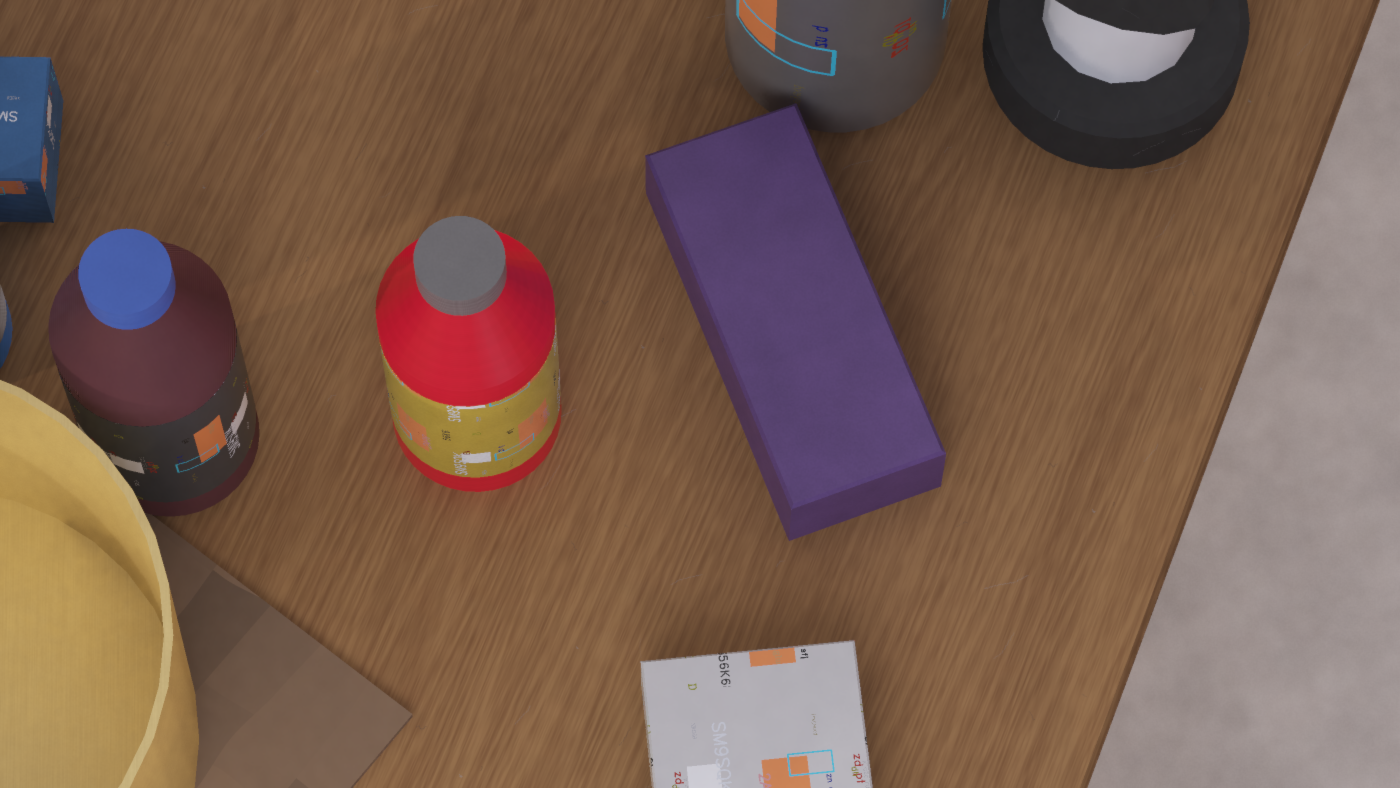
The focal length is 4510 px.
Q1. What is the distance between the block located at (794, 322) and the bottle located at (156, 371), measured point to point?
Options: 0.8 ft | 0.5 ft
A1. 0.8 ft

Q2. Along the viewing direction, how far away is the bottle located at (156, 371)?
Options: 8.5 ft | 4.8 ft | 2.8 ft | 14.8 ft
A2. 4.8 ft

Q3. Give the 3D distance separating the spot at (563, 415) and the spot at (664, 159).
Options: 0.3 ft | 0.7 ft | 0.2 ft | 0.5 ft
A3. 0.3 ft

Q4. Estimate depth: the block located at (794, 322).
Options: 2.7 ft | 1.4 ft | 10.0 ft | 5.2 ft
A4. 5.2 ft

Q5. Determine whether the spot at (274, 581) is located at a distance greater than 3 ft from the camera.
Options: No | Yes
A5. Yes

Q6. If I'm looking through this camera, how far away is the spot at (563, 415)?
Options: 5.2 ft | 2.5 ft
A6. 5.2 ft

Q7. What's the z-distance of the spot at (664, 159) from the camera?
Options: 1.4 ft | 10.1 ft | 2.7 ft | 5.2 ft
A7. 5.2 ft

Q8. How far off is the spot at (538, 358) from whoever took this picture?
Options: 2.9 ft | 4.9 ft | 14.0 ft | 8.3 ft
A8. 4.9 ft

